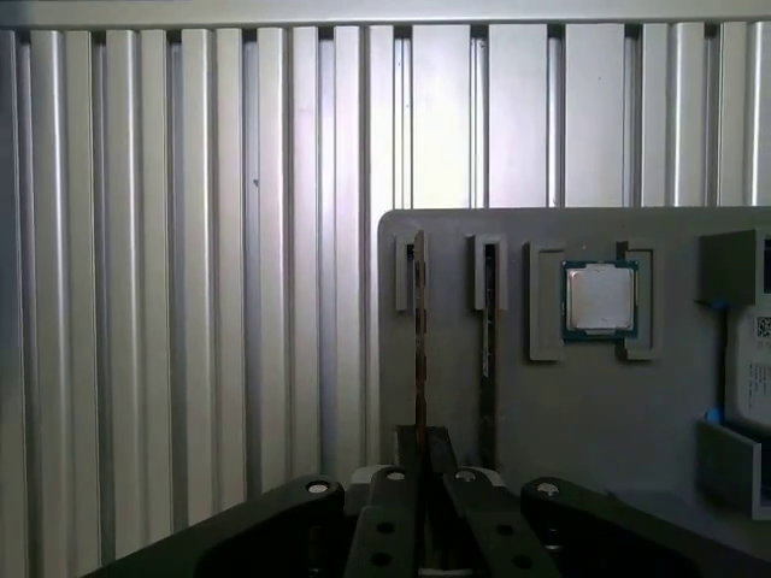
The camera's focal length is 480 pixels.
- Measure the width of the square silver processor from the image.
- Best guess: 3 centimetres.
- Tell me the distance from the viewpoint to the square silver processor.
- Looks like 22 centimetres.
